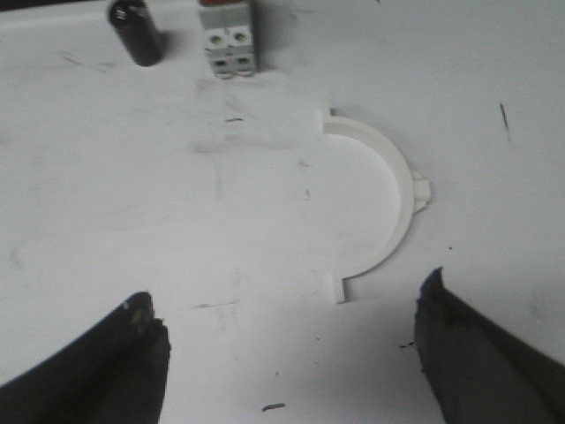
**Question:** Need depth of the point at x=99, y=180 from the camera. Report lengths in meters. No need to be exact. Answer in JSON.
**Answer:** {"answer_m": 0.34}

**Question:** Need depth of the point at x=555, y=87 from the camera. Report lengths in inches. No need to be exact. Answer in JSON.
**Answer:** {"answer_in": 14}

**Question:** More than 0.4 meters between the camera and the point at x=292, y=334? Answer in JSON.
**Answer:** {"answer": false}

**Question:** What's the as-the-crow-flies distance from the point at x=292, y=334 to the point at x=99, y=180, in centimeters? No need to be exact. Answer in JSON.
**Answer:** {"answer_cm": 19}

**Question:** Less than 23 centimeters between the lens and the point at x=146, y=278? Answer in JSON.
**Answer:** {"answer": false}

